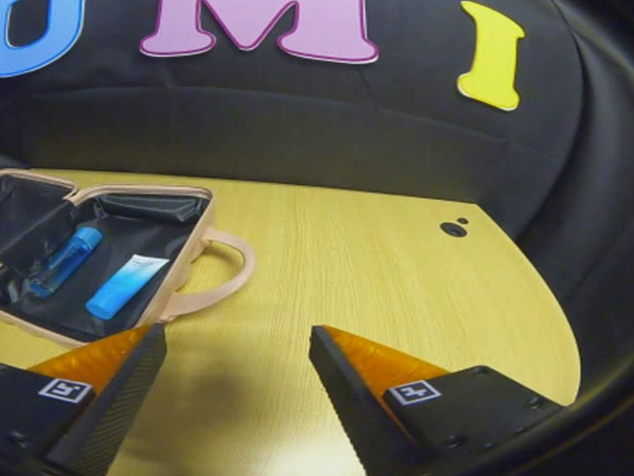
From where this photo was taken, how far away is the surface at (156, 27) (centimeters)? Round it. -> Approximately 30cm.
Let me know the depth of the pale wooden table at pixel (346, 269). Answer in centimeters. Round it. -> Approximately 41cm.
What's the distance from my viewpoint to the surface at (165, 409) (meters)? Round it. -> Approximately 0.20m.
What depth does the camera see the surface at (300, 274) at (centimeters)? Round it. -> Approximately 38cm.
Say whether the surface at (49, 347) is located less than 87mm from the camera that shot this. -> No.
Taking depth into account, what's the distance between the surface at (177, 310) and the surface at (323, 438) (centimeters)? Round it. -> Approximately 19cm.
